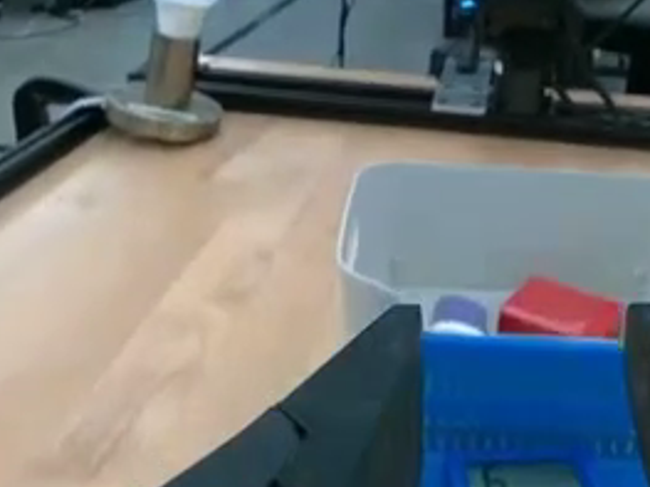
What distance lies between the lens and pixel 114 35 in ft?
14.068

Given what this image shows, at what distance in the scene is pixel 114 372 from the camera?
420 millimetres

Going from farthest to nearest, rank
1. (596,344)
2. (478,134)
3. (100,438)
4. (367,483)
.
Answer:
1. (478,134)
2. (100,438)
3. (596,344)
4. (367,483)

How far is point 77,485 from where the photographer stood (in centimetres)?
35.3

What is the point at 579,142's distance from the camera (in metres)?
0.706

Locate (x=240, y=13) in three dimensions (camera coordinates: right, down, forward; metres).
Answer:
(-0.448, -1.270, 4.456)

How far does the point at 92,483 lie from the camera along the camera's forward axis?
354mm

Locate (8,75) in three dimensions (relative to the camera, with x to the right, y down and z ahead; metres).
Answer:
(-1.338, -0.730, 3.631)

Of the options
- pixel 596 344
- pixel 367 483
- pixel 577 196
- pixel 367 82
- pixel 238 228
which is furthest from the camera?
pixel 367 82

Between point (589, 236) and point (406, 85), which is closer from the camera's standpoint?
point (589, 236)

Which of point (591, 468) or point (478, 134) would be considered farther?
point (478, 134)

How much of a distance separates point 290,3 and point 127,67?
1.228 metres

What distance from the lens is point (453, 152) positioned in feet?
2.246

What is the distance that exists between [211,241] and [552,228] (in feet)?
0.725

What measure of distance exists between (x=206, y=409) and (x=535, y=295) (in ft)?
0.577

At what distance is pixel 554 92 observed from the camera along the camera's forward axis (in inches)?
28.97

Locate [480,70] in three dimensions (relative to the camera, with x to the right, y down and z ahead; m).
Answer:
(0.164, -0.182, 0.818)

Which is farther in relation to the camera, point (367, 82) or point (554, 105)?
point (367, 82)

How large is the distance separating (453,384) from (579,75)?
1.573 ft

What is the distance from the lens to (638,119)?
0.699 meters

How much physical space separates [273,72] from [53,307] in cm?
42.5

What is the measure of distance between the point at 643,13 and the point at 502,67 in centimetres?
31.6

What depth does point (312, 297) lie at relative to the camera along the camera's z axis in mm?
479
